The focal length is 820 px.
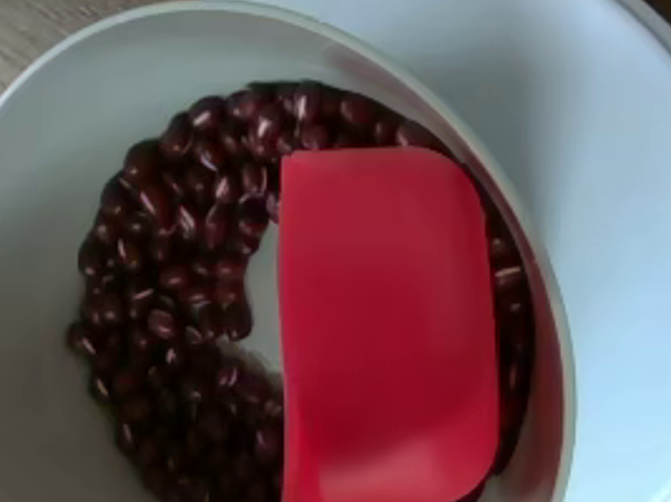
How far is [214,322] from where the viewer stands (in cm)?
17.6

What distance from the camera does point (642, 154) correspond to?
14.9 cm

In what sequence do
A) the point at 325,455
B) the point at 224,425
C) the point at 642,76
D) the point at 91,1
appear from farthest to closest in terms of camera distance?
the point at 91,1, the point at 224,425, the point at 642,76, the point at 325,455

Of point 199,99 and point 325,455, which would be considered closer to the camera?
point 325,455

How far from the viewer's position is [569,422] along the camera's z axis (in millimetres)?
116

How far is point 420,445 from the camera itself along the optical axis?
11.2cm

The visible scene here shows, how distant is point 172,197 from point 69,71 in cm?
3.9

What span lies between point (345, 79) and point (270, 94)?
0.017m

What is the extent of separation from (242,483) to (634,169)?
10.3 centimetres

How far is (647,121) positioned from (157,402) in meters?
0.115

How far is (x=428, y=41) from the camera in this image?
0.160m

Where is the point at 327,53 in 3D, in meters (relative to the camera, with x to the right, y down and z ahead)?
(-0.001, -0.032, 0.137)

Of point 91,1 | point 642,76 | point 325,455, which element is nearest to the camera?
point 325,455

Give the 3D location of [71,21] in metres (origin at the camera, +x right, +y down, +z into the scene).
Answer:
(-0.075, -0.065, 0.235)

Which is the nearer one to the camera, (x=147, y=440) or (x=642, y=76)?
(x=642, y=76)

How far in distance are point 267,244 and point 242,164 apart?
0.018 meters

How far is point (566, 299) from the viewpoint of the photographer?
0.155 m

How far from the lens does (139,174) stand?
0.170 m

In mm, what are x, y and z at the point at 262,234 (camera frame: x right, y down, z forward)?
(-15, -3, 171)

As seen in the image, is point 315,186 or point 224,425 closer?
point 315,186

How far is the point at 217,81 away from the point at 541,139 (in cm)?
6.2

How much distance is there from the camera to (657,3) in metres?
0.179

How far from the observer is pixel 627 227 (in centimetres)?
15.1
